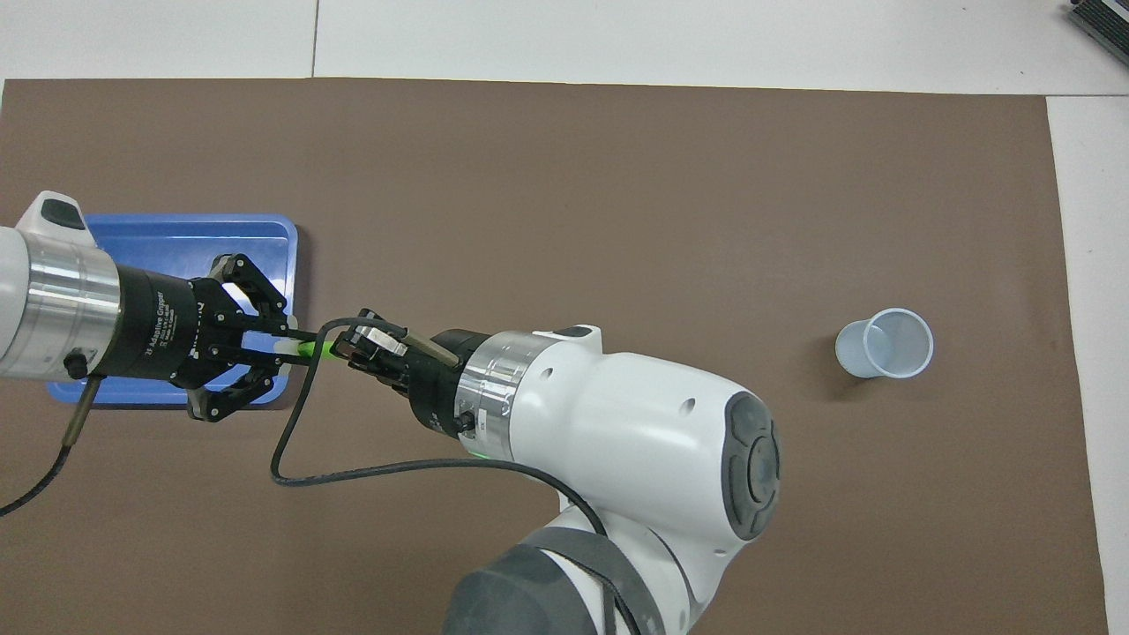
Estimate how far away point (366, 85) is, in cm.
92.5
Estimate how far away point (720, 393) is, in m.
0.302
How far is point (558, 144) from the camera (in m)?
0.927
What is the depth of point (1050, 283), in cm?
89.5
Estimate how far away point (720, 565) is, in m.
0.320
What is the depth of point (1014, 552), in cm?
84.6
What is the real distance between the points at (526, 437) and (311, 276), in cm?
65.7
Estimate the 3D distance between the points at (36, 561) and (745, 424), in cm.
100.0
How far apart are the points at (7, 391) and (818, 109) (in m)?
1.256
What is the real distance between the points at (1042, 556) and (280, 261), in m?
1.160
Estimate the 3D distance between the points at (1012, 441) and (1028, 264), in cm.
26.4
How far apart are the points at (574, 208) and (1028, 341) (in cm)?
69.3
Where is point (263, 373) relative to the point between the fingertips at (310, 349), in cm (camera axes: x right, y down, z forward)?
-1.9, 1.7, -5.0
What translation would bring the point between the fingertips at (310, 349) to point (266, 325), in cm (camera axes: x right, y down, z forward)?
-1.4, -2.3, -5.4
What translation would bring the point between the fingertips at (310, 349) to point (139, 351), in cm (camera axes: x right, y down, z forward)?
-4.7, -0.7, -15.7
